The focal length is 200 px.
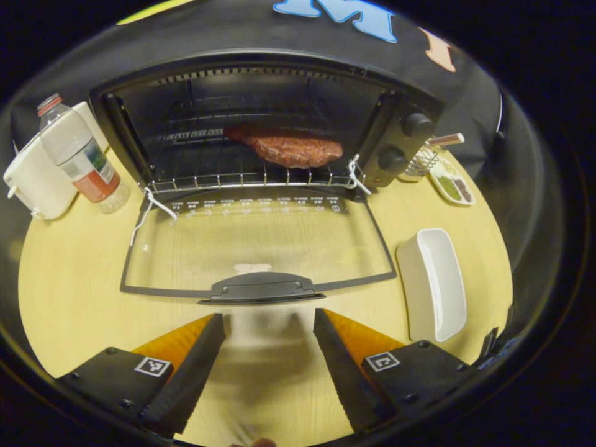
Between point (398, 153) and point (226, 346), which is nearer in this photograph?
point (226, 346)

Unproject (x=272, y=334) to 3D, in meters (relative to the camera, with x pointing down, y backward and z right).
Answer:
(0.120, -0.161, -0.020)

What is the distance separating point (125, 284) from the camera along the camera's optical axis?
5.82 inches

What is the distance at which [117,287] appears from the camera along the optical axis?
0.14 metres

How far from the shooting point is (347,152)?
0.21 meters

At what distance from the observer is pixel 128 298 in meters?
0.14

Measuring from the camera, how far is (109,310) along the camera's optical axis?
12.7cm

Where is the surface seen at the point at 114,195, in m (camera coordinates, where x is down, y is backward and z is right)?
(-0.047, -0.180, -0.244)

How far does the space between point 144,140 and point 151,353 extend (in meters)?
0.21

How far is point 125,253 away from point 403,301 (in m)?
0.34

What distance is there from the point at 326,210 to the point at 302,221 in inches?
1.48

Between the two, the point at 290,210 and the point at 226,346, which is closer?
the point at 226,346

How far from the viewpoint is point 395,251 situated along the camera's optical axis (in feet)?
0.76

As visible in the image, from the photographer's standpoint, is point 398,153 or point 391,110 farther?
point 398,153

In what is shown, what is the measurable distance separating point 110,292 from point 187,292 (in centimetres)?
11.3

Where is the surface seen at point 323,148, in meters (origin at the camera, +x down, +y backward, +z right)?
(-0.083, -0.183, 0.028)

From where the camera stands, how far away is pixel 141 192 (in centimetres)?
22.0

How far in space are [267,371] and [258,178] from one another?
0.752 feet

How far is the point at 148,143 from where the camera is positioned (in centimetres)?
14.6

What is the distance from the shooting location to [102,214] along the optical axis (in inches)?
7.37

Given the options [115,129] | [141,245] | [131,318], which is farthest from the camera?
[141,245]

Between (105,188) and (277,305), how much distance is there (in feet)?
0.89

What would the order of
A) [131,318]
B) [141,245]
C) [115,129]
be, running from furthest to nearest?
1. [141,245]
2. [131,318]
3. [115,129]
